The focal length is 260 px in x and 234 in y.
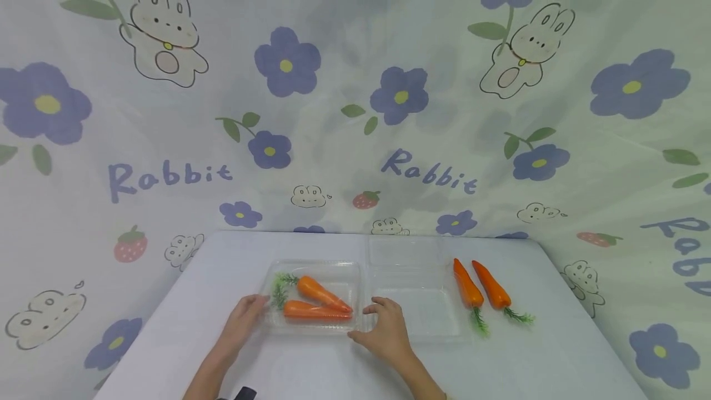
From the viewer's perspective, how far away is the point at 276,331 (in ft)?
1.778

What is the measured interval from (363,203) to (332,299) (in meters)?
0.280

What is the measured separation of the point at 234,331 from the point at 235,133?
0.440 meters

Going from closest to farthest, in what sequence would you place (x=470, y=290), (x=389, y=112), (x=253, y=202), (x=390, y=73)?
(x=390, y=73), (x=389, y=112), (x=470, y=290), (x=253, y=202)

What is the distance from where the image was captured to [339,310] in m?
0.572

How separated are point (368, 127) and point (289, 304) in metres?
0.463

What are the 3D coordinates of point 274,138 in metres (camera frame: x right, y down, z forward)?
(-0.204, -0.150, 0.569)

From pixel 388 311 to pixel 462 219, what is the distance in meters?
0.398

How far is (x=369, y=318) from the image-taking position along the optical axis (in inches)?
20.35

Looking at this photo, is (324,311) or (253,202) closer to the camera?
(324,311)

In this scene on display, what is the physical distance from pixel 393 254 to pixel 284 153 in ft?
1.357

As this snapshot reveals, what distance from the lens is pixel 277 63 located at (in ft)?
1.515

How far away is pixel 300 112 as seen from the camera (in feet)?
1.739

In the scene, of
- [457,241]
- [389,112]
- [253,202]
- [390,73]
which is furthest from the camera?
[457,241]

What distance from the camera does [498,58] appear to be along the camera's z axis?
452 mm

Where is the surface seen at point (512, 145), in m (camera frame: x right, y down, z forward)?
(0.317, -0.132, 0.566)

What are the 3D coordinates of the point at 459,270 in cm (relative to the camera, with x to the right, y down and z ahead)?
(24.3, 20.6, 68.4)

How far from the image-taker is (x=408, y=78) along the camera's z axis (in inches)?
18.97

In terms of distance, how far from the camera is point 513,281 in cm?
65.1

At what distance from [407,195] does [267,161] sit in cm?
36.4

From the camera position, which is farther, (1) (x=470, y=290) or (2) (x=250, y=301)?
(1) (x=470, y=290)

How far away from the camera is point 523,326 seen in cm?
57.9
